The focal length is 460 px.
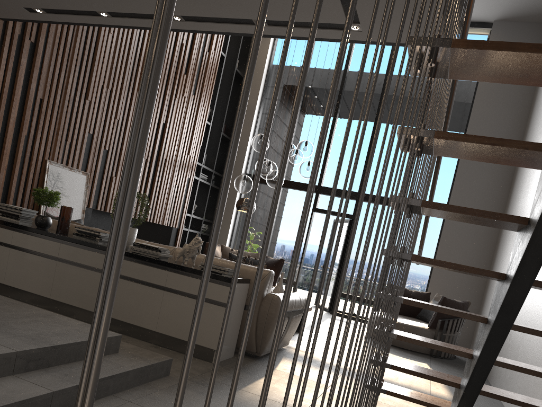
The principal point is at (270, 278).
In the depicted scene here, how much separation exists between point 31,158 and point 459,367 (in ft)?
19.6

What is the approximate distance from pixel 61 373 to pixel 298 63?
30.3 feet

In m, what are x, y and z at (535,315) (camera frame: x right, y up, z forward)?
(2.38, -0.33, 4.17)

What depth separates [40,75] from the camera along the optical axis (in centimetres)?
522

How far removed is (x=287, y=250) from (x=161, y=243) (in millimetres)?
2782

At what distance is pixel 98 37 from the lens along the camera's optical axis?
19.2ft

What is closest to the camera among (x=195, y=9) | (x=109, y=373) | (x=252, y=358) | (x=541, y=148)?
(x=541, y=148)

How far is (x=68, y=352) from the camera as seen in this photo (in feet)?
8.38

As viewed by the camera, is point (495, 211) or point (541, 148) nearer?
point (541, 148)

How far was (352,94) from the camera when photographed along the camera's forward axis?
953 cm

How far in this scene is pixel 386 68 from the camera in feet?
30.6

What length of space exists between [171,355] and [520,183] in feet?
20.4

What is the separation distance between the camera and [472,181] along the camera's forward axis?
852 cm

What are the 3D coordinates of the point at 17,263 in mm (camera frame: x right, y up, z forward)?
(-2384, 145, 4362)

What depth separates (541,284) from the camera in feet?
6.68

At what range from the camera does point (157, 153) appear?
7.56 m

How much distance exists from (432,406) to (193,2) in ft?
11.0

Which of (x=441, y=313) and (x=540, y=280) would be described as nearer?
(x=540, y=280)

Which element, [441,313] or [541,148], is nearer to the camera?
[541,148]

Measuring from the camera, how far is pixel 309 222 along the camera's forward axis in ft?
31.8

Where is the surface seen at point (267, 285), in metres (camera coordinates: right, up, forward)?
(-0.03, -0.06, 4.04)

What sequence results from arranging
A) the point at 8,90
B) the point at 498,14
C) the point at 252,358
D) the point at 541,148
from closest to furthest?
the point at 541,148 < the point at 252,358 < the point at 8,90 < the point at 498,14

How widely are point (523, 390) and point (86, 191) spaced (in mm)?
5562
